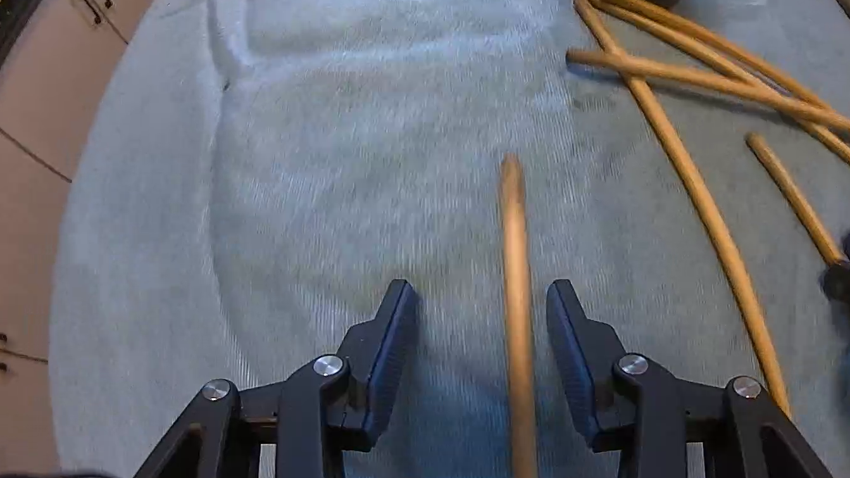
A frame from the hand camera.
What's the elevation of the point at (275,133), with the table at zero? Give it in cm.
It's 0.0 centimeters up.
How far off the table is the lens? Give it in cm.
The camera is at 13.2 centimeters.
